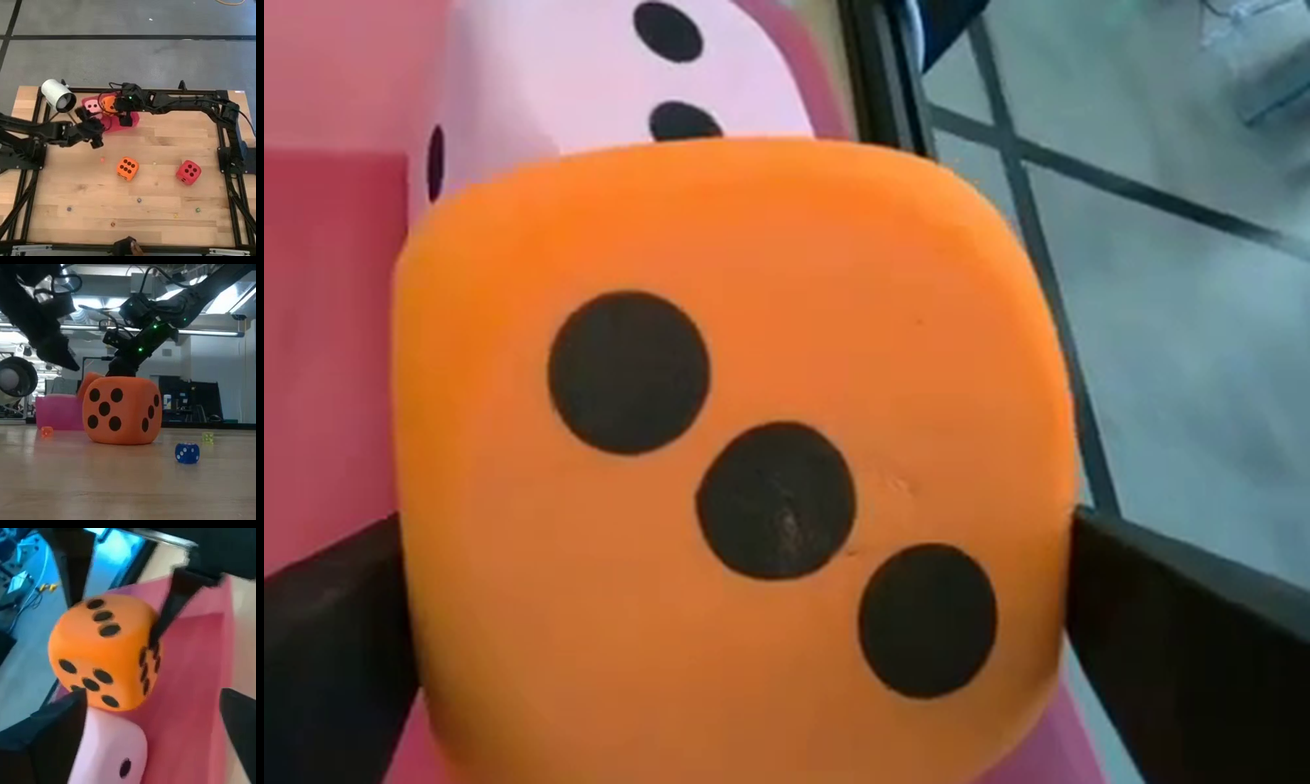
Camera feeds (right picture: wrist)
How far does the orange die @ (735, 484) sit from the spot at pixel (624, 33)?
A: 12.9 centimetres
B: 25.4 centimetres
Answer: A
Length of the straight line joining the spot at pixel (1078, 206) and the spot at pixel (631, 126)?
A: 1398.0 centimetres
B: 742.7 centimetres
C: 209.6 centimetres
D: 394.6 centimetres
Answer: C
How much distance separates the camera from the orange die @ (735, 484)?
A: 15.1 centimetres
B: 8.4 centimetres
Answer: B
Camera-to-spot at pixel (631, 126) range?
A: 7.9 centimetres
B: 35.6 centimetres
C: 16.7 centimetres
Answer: C
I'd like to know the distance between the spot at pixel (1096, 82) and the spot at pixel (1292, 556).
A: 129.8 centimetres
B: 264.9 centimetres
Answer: A
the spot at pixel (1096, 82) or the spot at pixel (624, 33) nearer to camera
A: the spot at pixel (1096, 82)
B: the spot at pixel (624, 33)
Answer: B
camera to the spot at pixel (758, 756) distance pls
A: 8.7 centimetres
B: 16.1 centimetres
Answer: A
